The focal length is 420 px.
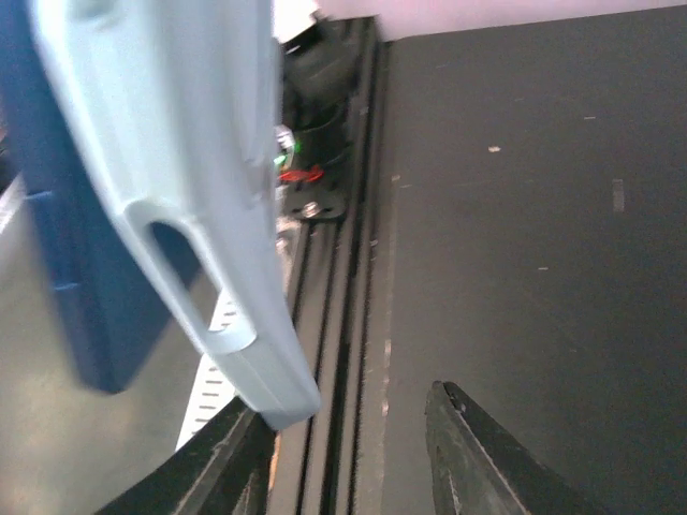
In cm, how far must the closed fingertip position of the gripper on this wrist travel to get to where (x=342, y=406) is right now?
26.4

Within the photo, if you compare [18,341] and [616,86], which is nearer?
[18,341]

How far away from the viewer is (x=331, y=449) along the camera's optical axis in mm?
328

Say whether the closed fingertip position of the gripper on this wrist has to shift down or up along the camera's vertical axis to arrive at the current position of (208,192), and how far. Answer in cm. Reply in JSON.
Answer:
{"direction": "up", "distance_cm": 4.1}

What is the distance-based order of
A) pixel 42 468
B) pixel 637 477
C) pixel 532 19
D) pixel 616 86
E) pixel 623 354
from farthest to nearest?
pixel 532 19 → pixel 616 86 → pixel 42 468 → pixel 623 354 → pixel 637 477

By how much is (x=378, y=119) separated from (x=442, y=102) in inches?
3.29

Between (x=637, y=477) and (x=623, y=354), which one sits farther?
(x=623, y=354)

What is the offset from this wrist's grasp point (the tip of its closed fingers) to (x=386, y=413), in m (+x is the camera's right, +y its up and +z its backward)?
(0.035, -0.090, -0.239)

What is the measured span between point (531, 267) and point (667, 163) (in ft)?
0.614

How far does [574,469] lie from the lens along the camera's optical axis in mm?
290

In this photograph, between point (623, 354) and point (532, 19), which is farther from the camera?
point (532, 19)

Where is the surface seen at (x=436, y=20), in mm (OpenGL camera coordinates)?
(153, 374, -654)

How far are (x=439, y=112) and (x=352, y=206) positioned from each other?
17.7 centimetres

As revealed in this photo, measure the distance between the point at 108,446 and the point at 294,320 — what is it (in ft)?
0.633

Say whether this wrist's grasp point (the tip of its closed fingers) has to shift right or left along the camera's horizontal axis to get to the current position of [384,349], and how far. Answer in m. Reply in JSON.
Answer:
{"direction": "right", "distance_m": 0.037}

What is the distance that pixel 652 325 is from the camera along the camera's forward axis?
0.333 metres

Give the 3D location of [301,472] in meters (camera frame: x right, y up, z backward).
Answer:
(-0.030, -0.165, -0.323)

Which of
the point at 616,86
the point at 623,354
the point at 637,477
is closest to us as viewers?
the point at 637,477

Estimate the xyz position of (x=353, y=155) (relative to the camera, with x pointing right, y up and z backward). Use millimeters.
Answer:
(17, 122, -496)

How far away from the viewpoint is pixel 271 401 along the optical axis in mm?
78

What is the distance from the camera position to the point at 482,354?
1.134 ft

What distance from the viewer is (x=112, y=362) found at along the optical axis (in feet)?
0.221

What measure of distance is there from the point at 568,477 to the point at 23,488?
0.435 meters

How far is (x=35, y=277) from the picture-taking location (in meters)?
0.487

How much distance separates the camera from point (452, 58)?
1.877 ft

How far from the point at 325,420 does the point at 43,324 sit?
1.086ft

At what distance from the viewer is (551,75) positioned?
1.696ft
